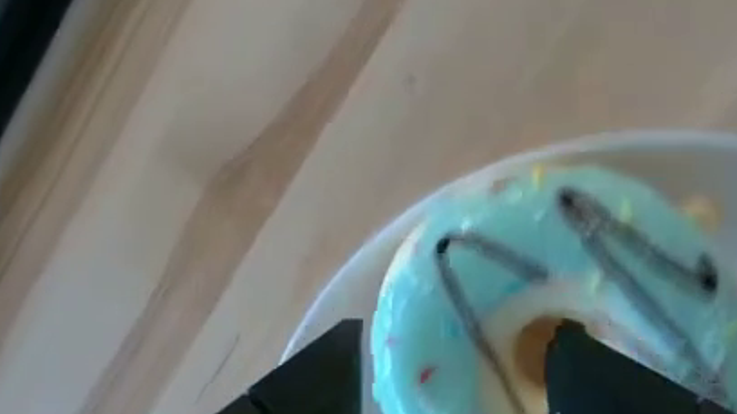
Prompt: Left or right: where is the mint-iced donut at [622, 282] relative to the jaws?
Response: Right

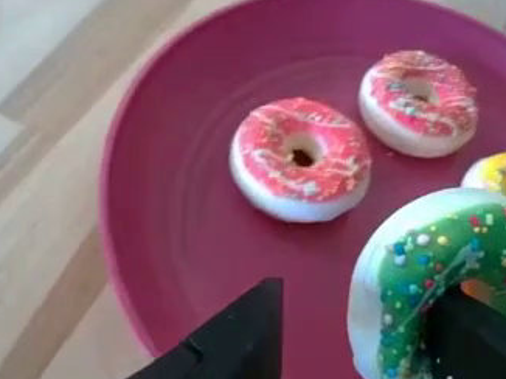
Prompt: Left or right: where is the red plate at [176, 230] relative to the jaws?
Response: Left

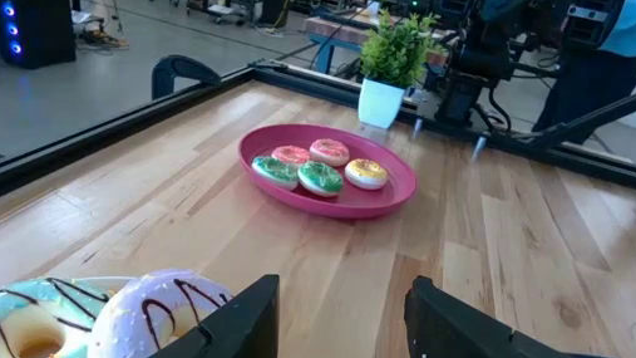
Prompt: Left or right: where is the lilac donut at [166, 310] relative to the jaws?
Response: Left

